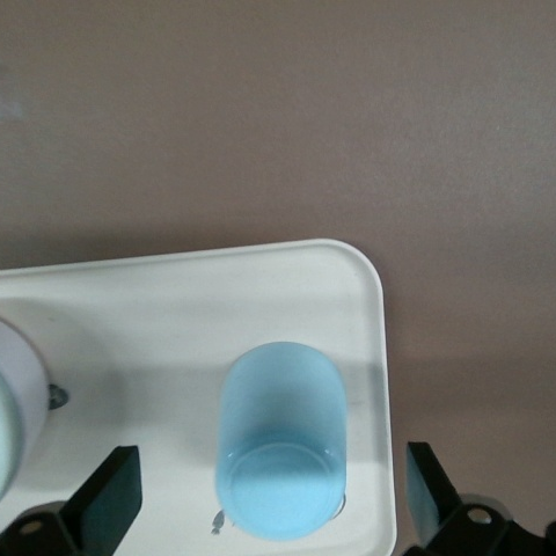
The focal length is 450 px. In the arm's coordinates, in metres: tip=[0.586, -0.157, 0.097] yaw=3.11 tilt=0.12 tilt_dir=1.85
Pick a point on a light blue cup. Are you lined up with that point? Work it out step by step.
Light blue cup: pixel (280, 475)
Where the gripper would land: (277, 407)
Error right in the image ≈ 0.002 m
Error up in the image ≈ -0.019 m
Image right, in the arm's axes = (cos(yaw), sin(yaw)) = (cos(3.11), sin(3.11)) = (-1.000, 0.032)
Image up, in the arm's axes = (-sin(yaw), cos(yaw)) = (-0.032, -1.000)
Move = error right × image right + error up × image up = 0.002 × (-1.000, 0.032) + (-0.019) × (-0.032, -1.000) = (-0.001, 0.019) m
Goal = tip + move = (0.586, -0.157) + (-0.001, 0.019) = (0.585, -0.138) m
Distance to move = √((-0.001)² + 0.019²) = 0.019 m
Lined up (within 0.02 m)? 0.019 < 0.02, so yes
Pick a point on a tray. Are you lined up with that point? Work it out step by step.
Tray: pixel (141, 336)
Where the gripper would land: (277, 407)
Error right in the image ≈ -0.078 m
Error up in the image ≈ 0.014 m
Image right, in the arm's axes = (cos(yaw), sin(yaw)) = (cos(3.11), sin(3.11)) = (-1.000, 0.032)
Image up, in the arm's axes = (-sin(yaw), cos(yaw)) = (-0.032, -1.000)
Move = error right × image right + error up × image up = -0.078 × (-1.000, 0.032) + 0.014 × (-0.032, -1.000) = (0.078, -0.016) m
Goal = tip + move = (0.586, -0.157) + (0.078, -0.016) = (0.664, -0.173) m
Distance to move = √(0.078² + (-0.016)²) = 0.080 m
Lined up (within 0.02 m)? 0.080 ≥ 0.02, so no
